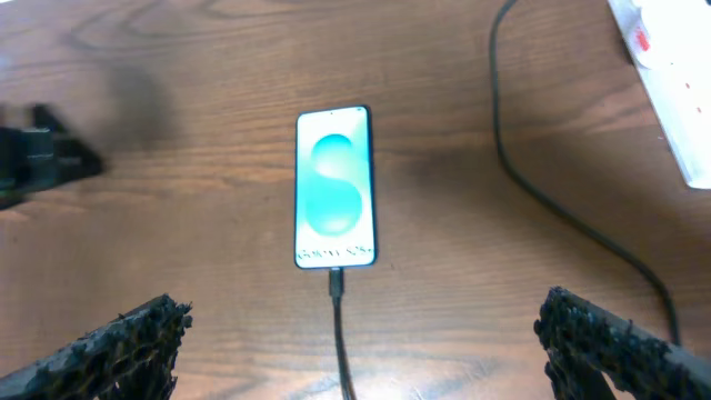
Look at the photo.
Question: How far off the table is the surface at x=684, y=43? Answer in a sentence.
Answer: It's 2.1 in up.

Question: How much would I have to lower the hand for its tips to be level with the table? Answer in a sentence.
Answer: The tips are 8.8 in up.

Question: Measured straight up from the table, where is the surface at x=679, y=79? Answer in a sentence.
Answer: It's 0.9 in up.

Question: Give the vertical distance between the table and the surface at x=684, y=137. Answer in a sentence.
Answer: Its height is 0.7 in.

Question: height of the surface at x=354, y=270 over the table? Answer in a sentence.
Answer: Its height is 0.0 in.

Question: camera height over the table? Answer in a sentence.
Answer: The camera is at 12.6 in.

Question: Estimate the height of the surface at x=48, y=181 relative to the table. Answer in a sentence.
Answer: Its height is 4.7 in.

